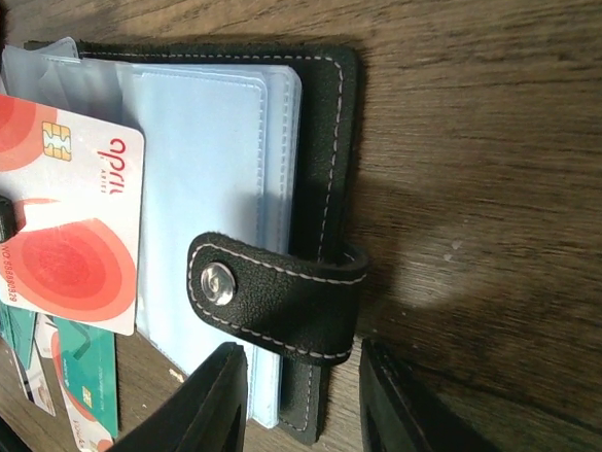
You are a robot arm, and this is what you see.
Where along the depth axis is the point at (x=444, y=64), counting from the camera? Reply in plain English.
Relative to the camera, the point at (x=444, y=64) sits at a depth of 7.3 cm.

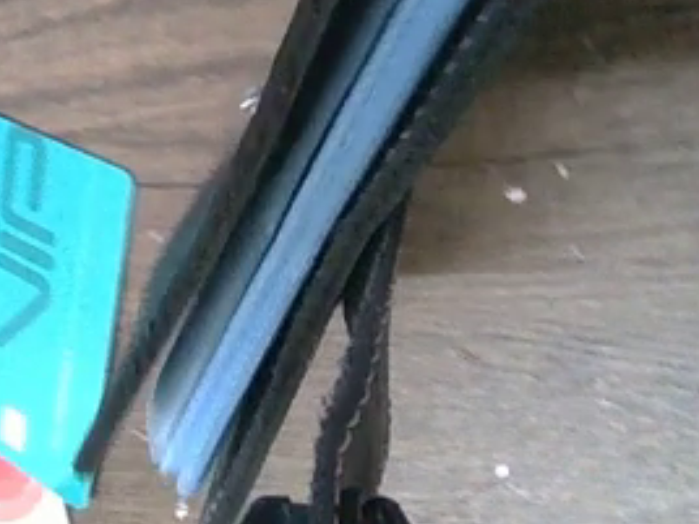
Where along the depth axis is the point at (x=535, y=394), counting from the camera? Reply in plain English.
Relative to the camera, the point at (x=535, y=394) sits at a depth of 17.6 cm.

